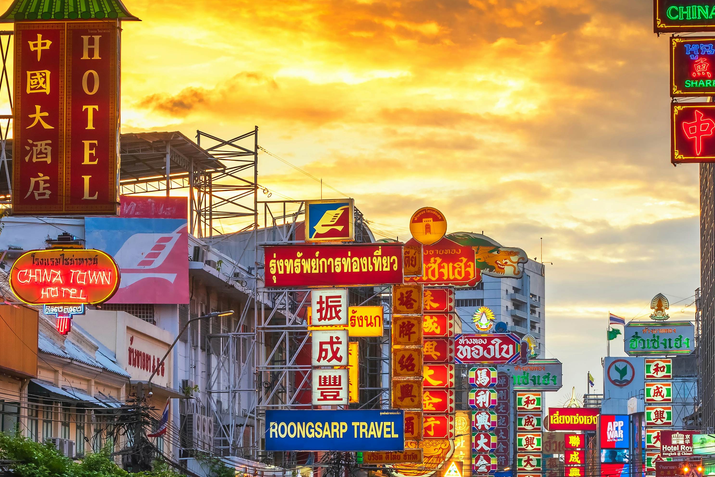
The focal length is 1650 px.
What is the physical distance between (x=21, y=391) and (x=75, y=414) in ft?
18.0

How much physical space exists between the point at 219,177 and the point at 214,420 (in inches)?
442

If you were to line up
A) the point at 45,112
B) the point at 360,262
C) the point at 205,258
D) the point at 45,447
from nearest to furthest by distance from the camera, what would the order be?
the point at 45,112
the point at 45,447
the point at 360,262
the point at 205,258

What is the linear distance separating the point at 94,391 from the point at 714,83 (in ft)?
94.0

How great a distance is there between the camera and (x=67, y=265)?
36322 millimetres

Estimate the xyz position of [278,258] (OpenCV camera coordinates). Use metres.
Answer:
(-2.93, 0.76, 61.59)

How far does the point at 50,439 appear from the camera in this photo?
4935 cm

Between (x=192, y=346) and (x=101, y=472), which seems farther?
(x=192, y=346)

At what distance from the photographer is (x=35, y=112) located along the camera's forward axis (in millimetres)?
34748

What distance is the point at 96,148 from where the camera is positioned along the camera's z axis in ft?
114

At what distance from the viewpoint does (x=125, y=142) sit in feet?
234

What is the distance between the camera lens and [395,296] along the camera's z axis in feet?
222

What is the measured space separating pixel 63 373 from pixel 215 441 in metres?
23.0

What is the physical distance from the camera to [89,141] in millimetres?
34774

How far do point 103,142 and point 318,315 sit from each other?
110 ft

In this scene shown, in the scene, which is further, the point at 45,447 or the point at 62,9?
the point at 45,447

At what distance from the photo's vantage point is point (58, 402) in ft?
169

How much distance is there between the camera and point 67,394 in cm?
5157

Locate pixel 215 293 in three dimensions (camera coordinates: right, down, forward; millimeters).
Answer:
(-6703, 2629, 78809)

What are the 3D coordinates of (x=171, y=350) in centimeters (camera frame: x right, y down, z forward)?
(-677, 408, 6090)

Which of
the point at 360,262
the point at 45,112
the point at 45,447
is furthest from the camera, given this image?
the point at 360,262

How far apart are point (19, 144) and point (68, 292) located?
345 cm
